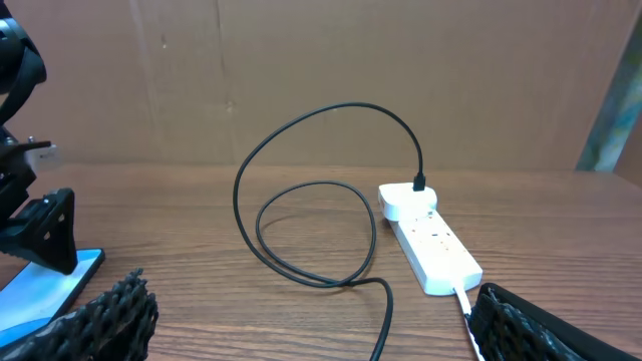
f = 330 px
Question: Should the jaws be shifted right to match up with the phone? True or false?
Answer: False

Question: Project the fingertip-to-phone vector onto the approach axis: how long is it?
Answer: ~17.4 cm

